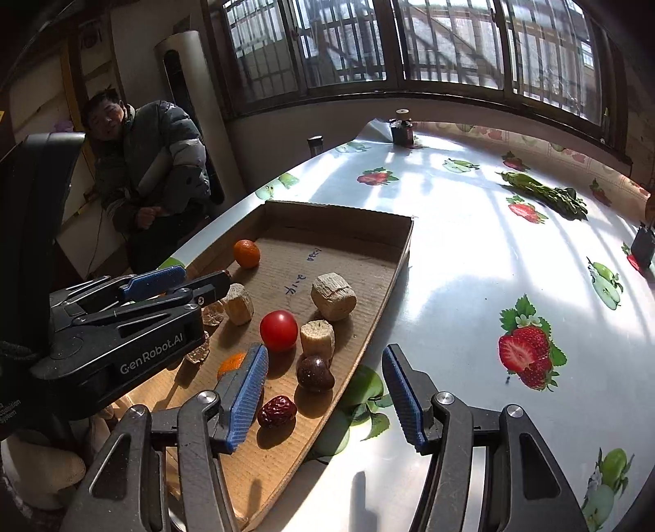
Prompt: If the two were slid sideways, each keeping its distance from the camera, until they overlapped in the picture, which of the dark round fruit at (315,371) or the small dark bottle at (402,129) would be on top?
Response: the dark round fruit

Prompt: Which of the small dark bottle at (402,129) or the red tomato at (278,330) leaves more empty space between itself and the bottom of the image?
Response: the small dark bottle

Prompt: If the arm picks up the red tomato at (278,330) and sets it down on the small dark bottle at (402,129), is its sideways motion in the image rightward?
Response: yes

